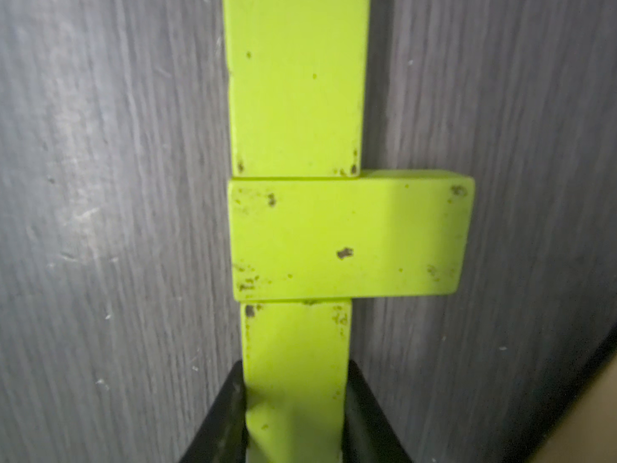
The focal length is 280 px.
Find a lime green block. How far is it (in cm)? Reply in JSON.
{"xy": [295, 4], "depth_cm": 5.8}
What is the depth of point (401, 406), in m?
0.101
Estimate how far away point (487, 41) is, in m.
0.073
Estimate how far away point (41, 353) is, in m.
0.088
